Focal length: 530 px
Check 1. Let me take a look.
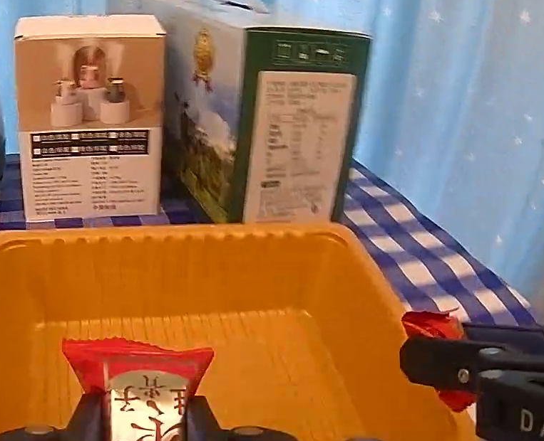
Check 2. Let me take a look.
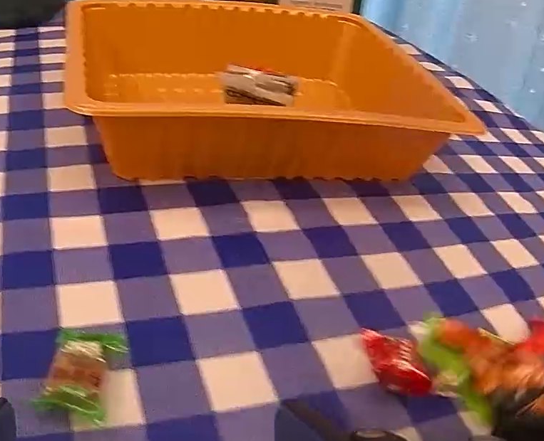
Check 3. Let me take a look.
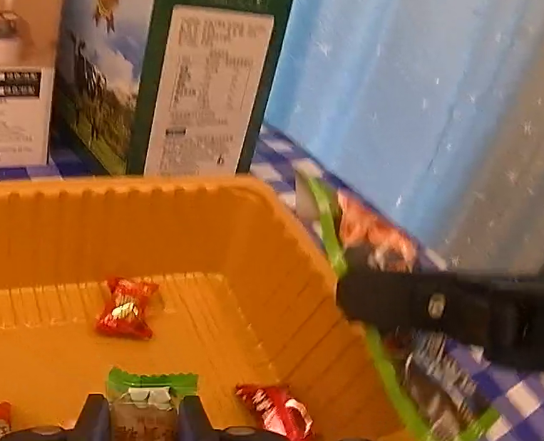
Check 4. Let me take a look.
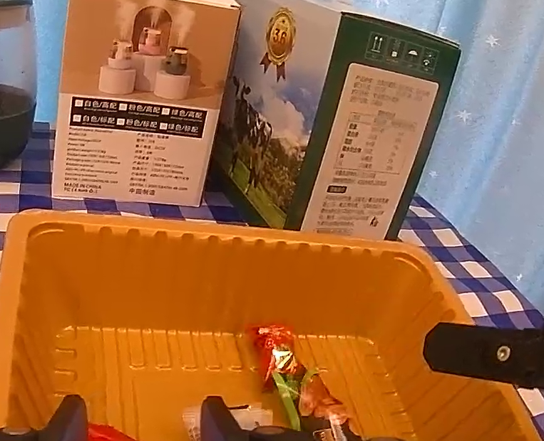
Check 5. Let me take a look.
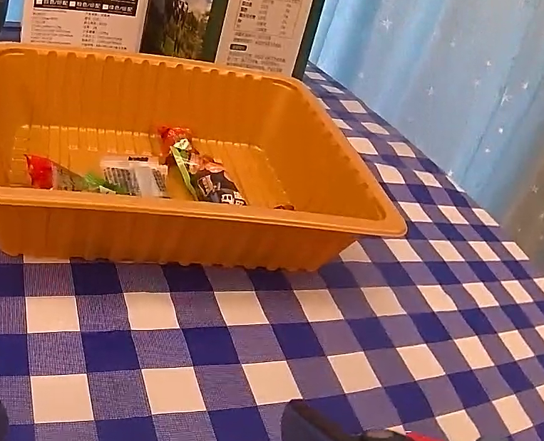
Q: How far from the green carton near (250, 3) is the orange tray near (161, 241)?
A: 0.312 m
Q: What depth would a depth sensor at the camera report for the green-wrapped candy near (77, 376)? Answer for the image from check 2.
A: 0.188 m
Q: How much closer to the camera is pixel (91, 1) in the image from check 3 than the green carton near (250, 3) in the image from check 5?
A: 0.101 m
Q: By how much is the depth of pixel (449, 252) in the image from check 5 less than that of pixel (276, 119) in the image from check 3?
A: 0.419 m
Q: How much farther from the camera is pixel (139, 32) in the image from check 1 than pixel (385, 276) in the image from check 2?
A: 0.149 m
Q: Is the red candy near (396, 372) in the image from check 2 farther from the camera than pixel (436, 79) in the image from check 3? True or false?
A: False
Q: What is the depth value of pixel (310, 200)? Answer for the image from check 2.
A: 0.346 m
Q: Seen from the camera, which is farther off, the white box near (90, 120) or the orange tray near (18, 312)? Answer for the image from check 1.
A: The white box
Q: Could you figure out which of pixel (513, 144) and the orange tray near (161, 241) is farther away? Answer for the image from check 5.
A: Pixel (513, 144)
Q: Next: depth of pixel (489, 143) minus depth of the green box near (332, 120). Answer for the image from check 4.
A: 0.427 m
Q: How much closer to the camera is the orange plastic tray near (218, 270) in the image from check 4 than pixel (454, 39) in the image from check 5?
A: 0.596 m
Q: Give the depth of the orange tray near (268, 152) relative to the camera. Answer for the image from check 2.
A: 0.335 m
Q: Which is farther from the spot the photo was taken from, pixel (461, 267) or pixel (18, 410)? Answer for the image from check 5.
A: Pixel (461, 267)
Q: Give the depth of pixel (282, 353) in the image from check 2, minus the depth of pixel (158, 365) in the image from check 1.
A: 0.086 m
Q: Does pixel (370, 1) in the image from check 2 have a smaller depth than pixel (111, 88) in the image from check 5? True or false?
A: False
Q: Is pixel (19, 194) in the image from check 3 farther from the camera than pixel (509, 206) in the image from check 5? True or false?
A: False
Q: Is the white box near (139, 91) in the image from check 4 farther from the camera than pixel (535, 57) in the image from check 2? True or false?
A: False
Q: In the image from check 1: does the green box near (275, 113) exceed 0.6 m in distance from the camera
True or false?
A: False
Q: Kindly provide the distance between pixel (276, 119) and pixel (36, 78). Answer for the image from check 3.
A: 0.526 m
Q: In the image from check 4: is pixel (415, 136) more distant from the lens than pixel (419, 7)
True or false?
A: False
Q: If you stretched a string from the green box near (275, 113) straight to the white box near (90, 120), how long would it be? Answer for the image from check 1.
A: 0.169 m
